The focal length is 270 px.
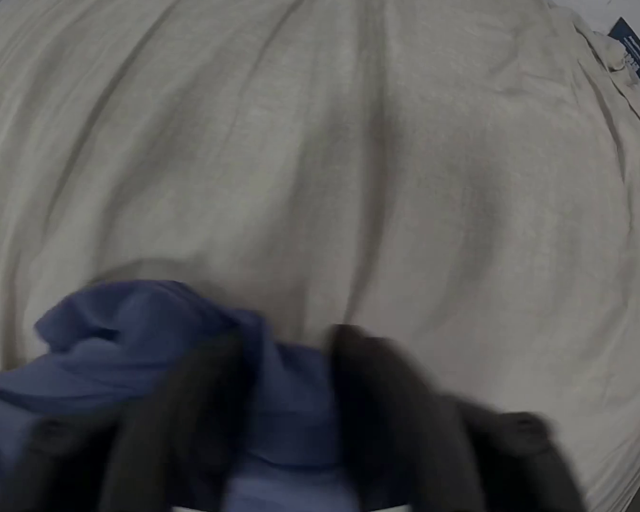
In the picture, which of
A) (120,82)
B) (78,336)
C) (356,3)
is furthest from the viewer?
(356,3)

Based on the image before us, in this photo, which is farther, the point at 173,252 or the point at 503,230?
the point at 503,230

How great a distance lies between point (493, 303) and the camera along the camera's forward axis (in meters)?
0.13

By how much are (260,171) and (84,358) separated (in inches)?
4.88

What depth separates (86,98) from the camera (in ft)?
0.36

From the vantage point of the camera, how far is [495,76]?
5.90 inches

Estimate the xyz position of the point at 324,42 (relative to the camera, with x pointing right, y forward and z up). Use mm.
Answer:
(7, 131, 129)

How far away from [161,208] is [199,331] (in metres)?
0.06

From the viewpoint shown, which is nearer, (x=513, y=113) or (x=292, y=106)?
(x=292, y=106)

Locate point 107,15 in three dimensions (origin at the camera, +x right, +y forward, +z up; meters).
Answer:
(-0.186, 0.119, 0.209)

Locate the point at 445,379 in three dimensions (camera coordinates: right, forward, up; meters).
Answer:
(0.063, 0.119, -0.062)

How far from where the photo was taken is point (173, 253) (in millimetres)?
109

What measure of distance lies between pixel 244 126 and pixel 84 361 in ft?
0.46

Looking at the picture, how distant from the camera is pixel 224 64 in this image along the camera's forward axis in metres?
0.12

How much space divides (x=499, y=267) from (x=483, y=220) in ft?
0.09

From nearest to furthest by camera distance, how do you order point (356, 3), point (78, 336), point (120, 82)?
point (78, 336)
point (120, 82)
point (356, 3)

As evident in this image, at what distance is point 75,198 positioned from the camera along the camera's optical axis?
0.340ft

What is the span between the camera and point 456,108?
0.450ft

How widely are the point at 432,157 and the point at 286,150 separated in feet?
0.25

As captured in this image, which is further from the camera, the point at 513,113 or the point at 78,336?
the point at 513,113

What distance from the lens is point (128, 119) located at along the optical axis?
4.41 inches

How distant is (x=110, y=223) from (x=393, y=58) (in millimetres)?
189

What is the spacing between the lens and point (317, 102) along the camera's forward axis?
0.12 m
